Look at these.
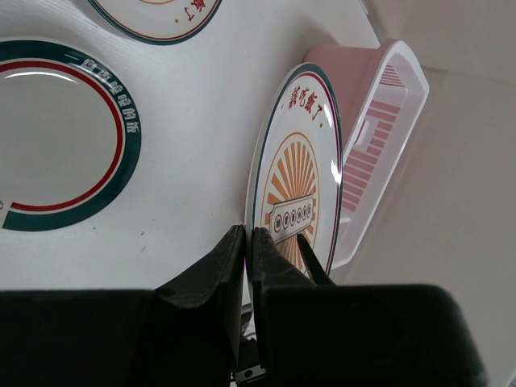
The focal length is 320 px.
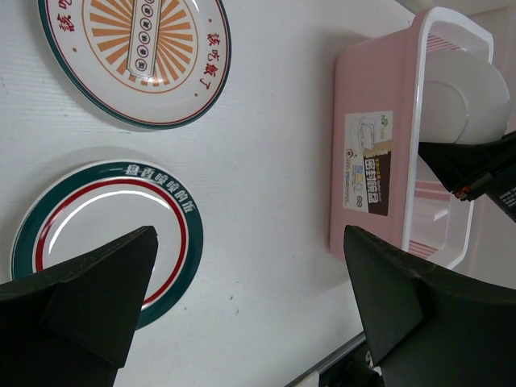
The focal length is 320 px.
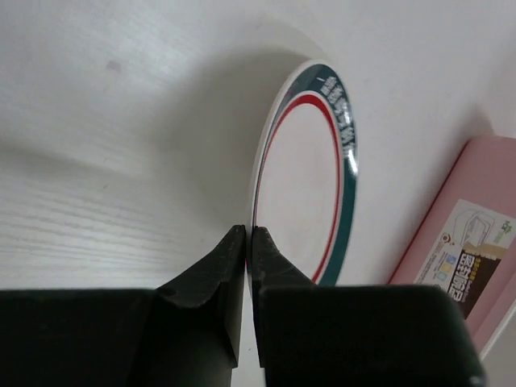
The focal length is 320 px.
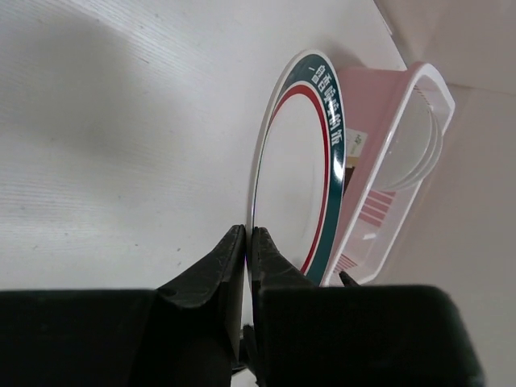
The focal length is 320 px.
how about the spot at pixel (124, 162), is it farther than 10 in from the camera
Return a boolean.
True
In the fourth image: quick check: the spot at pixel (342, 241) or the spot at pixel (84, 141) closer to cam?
The spot at pixel (84, 141)
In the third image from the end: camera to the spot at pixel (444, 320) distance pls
Approx. 2.7 in
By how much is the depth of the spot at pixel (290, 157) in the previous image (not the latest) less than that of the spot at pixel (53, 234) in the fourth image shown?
4.4 in
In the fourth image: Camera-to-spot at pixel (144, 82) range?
Approx. 12.6 in
